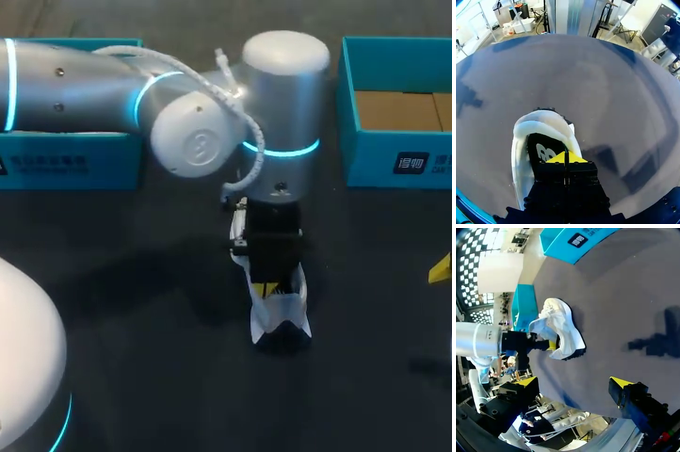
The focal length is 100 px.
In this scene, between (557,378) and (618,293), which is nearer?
(618,293)

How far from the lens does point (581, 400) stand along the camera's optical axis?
412 millimetres

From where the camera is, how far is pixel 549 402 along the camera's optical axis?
3.262 m

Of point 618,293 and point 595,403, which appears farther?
point 595,403

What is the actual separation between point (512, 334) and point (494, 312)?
8.118 m

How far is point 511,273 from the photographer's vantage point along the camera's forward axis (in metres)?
4.081

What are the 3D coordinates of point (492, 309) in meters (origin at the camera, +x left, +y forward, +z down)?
(5.803, 5.677, -2.338)

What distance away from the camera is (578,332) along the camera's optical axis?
1.175ft

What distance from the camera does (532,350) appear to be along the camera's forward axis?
0.844m

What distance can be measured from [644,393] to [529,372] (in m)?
4.714

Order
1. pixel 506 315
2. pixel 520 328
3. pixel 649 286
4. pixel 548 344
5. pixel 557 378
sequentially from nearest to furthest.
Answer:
pixel 649 286 < pixel 548 344 < pixel 557 378 < pixel 520 328 < pixel 506 315

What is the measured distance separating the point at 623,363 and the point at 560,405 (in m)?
3.053

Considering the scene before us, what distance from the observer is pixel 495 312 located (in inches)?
231.31

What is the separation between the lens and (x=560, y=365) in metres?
0.504

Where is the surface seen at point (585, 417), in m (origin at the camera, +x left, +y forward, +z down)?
(-0.330, 1.475, 1.526)

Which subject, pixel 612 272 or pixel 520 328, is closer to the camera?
pixel 612 272

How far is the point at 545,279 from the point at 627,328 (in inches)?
21.84

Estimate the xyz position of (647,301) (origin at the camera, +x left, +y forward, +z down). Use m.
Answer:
(-0.188, 0.164, -0.096)

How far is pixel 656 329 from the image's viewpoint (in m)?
0.158

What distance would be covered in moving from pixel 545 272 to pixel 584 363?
0.586 m

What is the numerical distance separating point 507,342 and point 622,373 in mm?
343

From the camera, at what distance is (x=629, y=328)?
0.709ft

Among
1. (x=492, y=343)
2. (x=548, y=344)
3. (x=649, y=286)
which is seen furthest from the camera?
(x=548, y=344)
